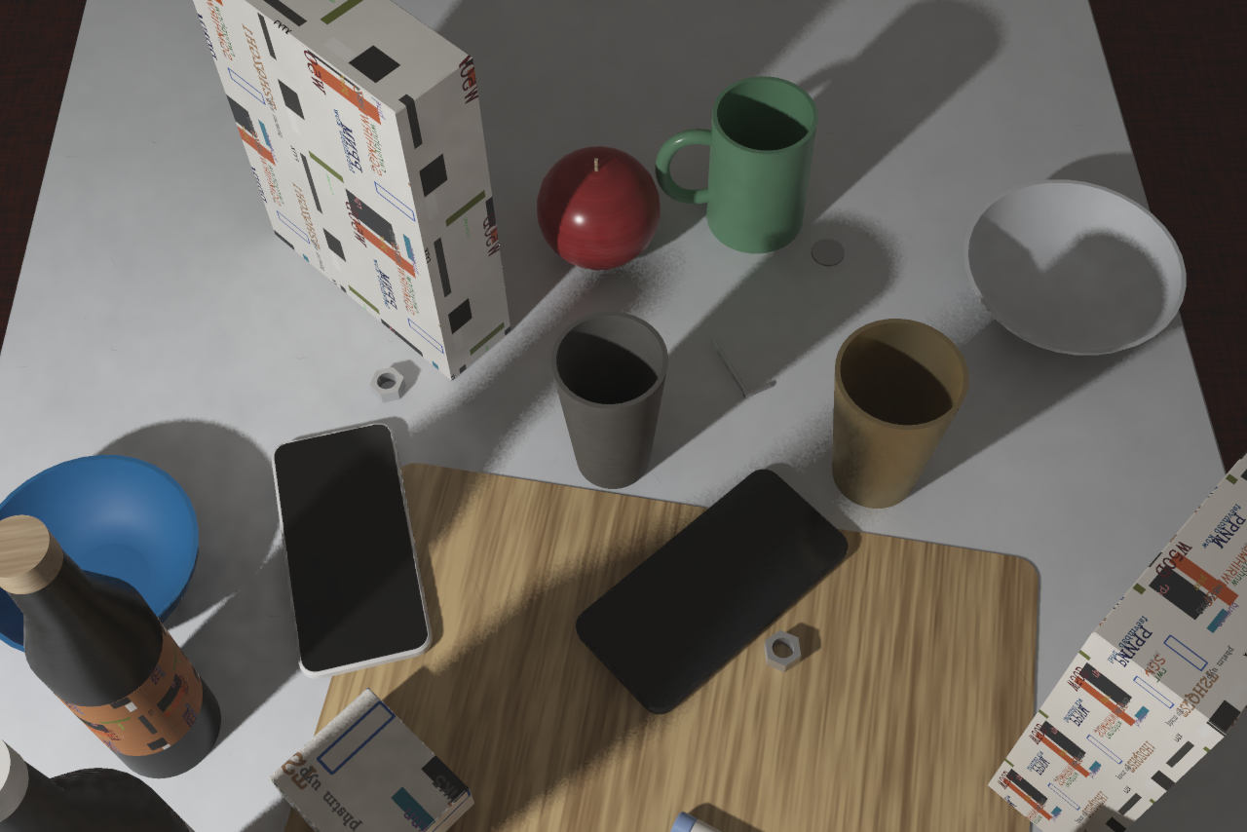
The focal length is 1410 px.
Q: Looking at this photo, is the box located at 371,776 or the surface at 867,86 farther from where the picture was taken?
A: the surface at 867,86
Q: Looking at this photo, is the surface at 1044,806 or the surface at 798,204 farther from where the picture was taken?
A: the surface at 798,204
Q: Looking at this photo, is the cup located at 611,375 or the surface at 1204,20 farther from where the picture was taken?
A: the surface at 1204,20
Q: Looking at this photo, is the surface at 93,32 or the surface at 989,692 farther from where the picture was taken?
A: the surface at 93,32
Q: Depth estimate for the phone located at 349,551, please. Roughly is fine. Write numbers in words.
A: eighty-five centimetres
Q: What is the direct line distance between the cup located at 611,375 and the box located at 371,776? Roughly is fine. Write numbers in words.
A: twenty-seven centimetres
